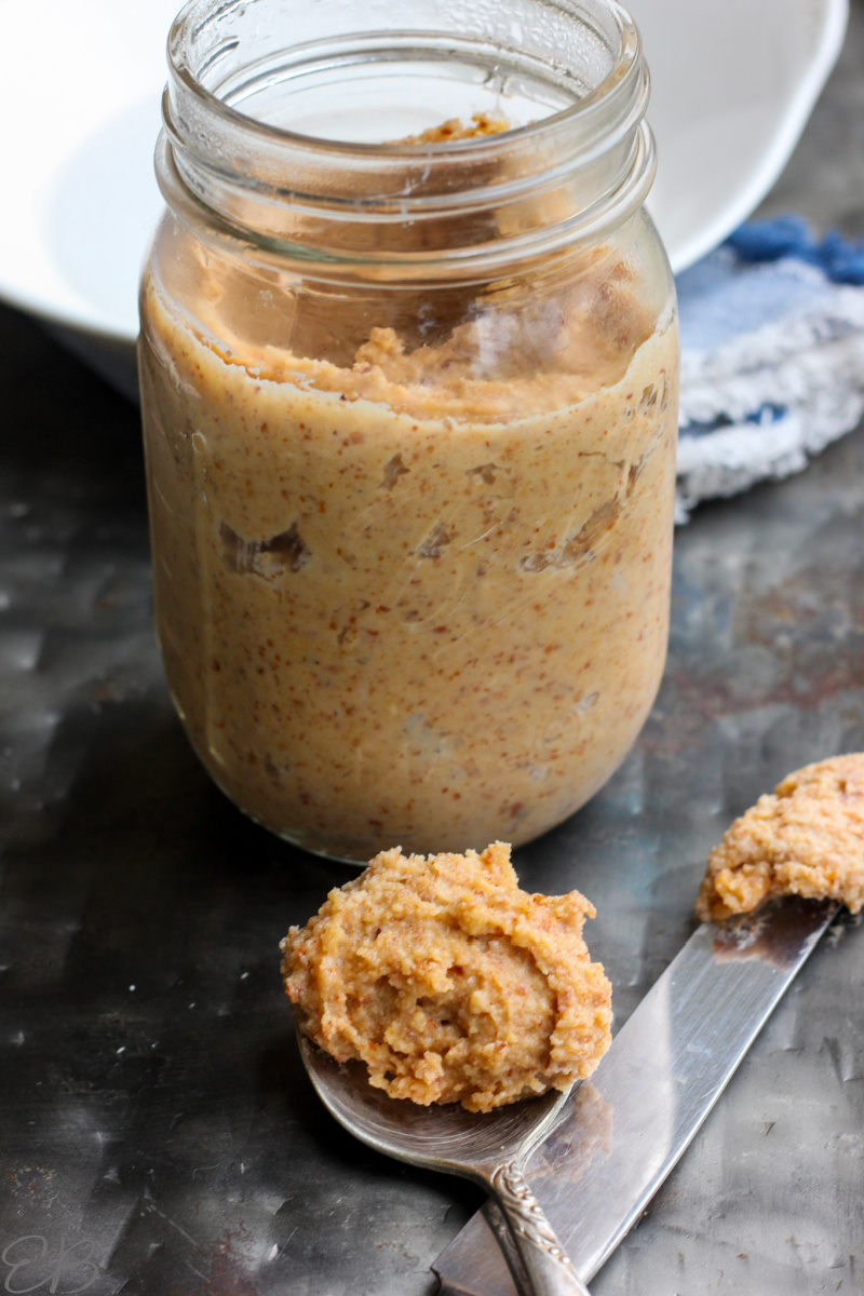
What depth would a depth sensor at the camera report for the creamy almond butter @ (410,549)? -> Approximately 28.8 cm.
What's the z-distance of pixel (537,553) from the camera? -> Approximately 29.4 cm.
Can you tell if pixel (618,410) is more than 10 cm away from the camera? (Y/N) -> Y.
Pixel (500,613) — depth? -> Approximately 29.8 cm.
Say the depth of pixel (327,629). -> Approximately 29.9 cm.
